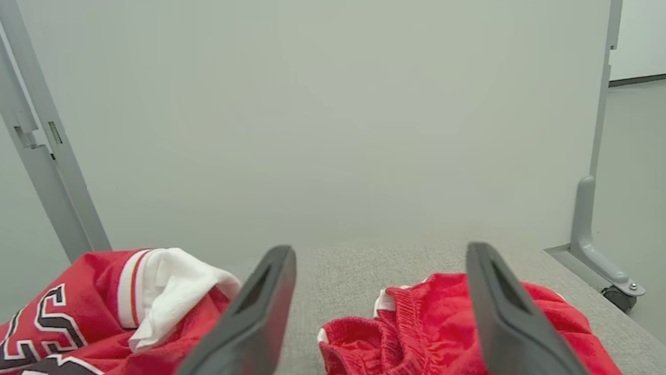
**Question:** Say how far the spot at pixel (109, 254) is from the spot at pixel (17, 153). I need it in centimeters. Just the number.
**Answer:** 51.1

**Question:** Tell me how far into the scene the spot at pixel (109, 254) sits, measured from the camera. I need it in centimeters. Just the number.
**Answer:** 32.5

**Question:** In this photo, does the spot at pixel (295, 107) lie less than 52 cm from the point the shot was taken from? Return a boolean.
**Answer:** false

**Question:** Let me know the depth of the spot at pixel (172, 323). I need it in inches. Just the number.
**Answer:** 10.7

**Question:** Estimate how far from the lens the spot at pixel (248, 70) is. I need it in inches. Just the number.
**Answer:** 28.2

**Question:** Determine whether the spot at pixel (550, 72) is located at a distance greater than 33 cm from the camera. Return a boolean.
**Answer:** true

